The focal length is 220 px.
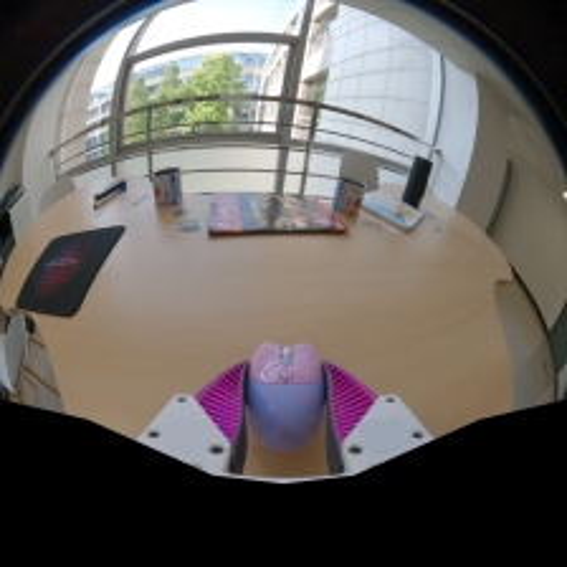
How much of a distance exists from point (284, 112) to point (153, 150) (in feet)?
3.589

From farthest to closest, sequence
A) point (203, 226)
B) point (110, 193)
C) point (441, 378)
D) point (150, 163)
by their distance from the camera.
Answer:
point (150, 163), point (110, 193), point (203, 226), point (441, 378)

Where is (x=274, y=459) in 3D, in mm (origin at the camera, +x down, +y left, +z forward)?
(150, 8, 142)

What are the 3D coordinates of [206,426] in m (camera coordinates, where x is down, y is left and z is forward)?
(0.062, 0.034, 0.076)

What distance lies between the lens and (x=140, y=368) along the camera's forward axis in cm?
18.1

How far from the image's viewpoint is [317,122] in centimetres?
136.6

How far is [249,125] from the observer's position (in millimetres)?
1415

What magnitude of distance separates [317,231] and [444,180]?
2.139 metres

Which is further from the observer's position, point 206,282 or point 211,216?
point 211,216

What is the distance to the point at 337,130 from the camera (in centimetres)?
147.6

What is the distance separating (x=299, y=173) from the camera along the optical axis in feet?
5.535

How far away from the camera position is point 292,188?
1.812m

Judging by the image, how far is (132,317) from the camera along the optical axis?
0.734 feet

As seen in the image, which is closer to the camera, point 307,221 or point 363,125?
point 307,221

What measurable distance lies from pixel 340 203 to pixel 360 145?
1634mm

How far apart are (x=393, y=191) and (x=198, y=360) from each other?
1.010 meters

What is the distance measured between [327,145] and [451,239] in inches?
56.56

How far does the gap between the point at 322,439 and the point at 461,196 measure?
2326mm

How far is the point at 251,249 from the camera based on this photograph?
1.168 feet

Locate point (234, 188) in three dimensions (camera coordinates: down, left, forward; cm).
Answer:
(-79.9, 42.2, 173.3)

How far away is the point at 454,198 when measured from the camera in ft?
5.002

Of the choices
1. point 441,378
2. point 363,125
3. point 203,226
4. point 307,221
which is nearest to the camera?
point 441,378
